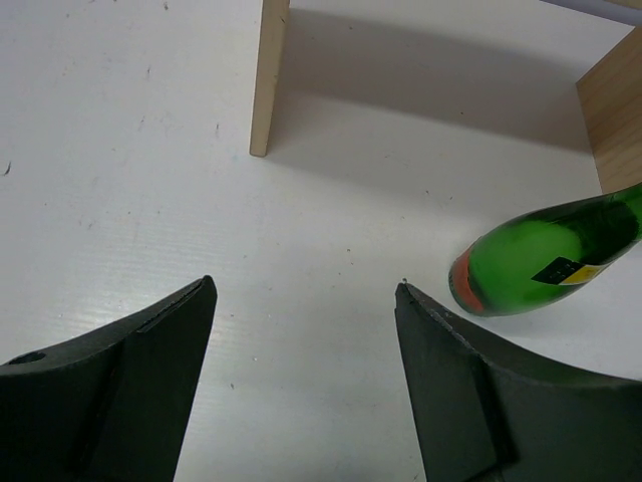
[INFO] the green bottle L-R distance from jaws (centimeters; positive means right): 14.7
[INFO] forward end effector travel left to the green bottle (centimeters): 7.2
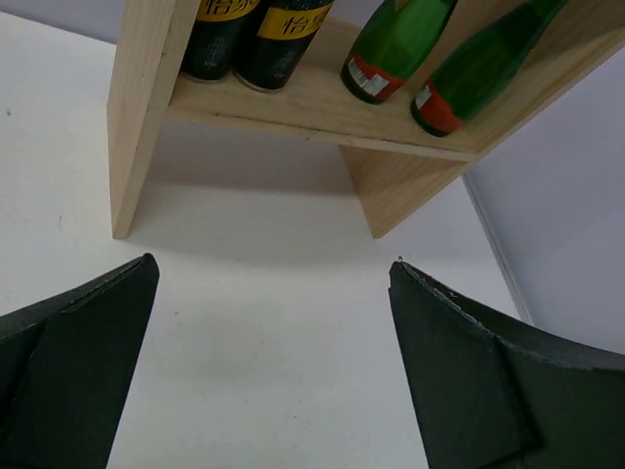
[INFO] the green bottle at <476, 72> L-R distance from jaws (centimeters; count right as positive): 18.9
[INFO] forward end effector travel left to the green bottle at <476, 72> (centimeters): 29.1
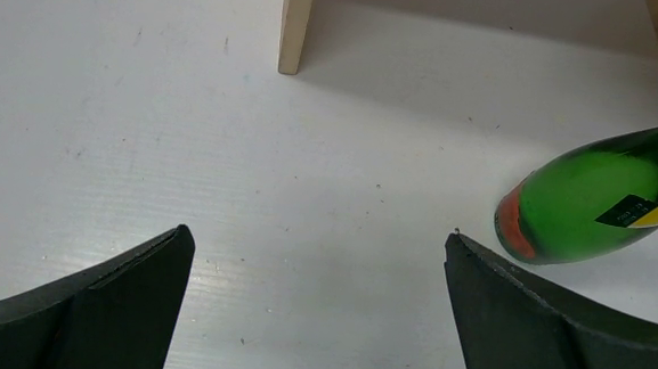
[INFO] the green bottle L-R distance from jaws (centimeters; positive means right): 15.3
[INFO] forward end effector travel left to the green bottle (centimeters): 7.1
